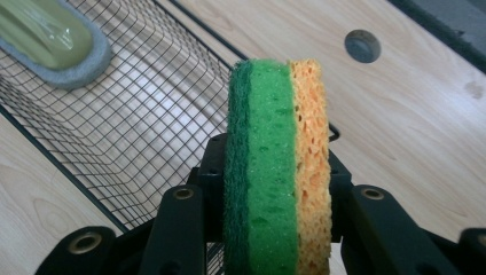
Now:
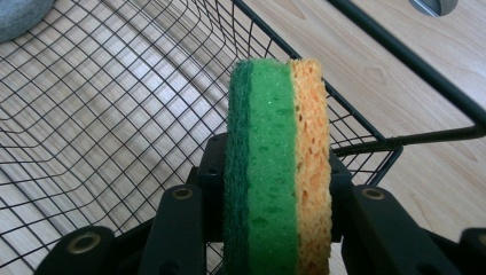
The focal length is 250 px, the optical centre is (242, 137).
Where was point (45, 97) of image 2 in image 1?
[105, 123]
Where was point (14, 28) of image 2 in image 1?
[87, 78]
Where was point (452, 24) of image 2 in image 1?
[377, 68]
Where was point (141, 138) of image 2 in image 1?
[169, 148]
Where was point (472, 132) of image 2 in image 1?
[333, 137]
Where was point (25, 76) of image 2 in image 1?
[93, 109]
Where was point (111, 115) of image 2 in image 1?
[149, 134]
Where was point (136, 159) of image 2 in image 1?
[166, 163]
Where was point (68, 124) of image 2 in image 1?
[121, 140]
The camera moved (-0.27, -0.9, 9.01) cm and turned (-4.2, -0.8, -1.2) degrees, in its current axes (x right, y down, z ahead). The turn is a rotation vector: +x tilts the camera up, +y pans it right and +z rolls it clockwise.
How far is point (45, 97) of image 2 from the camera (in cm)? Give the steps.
Match in image 1: (105, 123)
Lens distortion: small
Without the rotation = (105, 123) rotated by (4.2, 0.8, 1.2) degrees = (109, 102)
Shift in x = 109 − 45 = 64 px
Pixels from centre = 109 − 242 = -133 px
Depth = (focal length × move right − pixels from centre × move ahead) ÷ shift = (250 × (-0.27) − (-133) × 9.01) ÷ 64 = (-67.5 − (-1198.33)) ÷ 64 = 1130.83 ÷ 64 = 17.7 cm
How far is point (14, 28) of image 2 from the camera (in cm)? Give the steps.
Match in image 1: (87, 78)
Lens distortion: small
Without the rotation = (87, 78) rotated by (4.2, 0.8, 1.2) degrees = (90, 56)
Shift in x = 90 − 14 = 76 px
Pixels from centre = 90 − 242 = -152 px
Depth = (focal length × move right − pixels from centre × move ahead) ÷ shift = (250 × (-0.27) − (-152) × 9.01) ÷ 76 = (-67.5 − (-1369.52)) ÷ 76 = 1302.02 ÷ 76 = 17.1 cm
